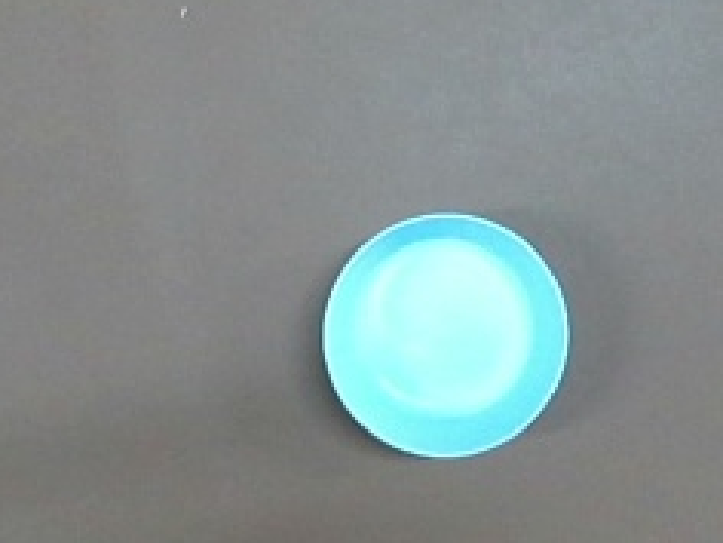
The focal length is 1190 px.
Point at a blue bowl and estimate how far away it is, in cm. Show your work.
Location: (445, 332)
Edges: (323, 335), (571, 335)
Span in the image = 571 − 323 = 248 px
Physical span ≈ 12.6 cm
Distance from the camera = focal length × physical span ÷ span in the image = 1190 × 12.6 ÷ 248 = 60.5 cm
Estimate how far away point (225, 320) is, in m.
0.630
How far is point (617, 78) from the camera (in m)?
0.605
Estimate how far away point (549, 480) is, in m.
0.639
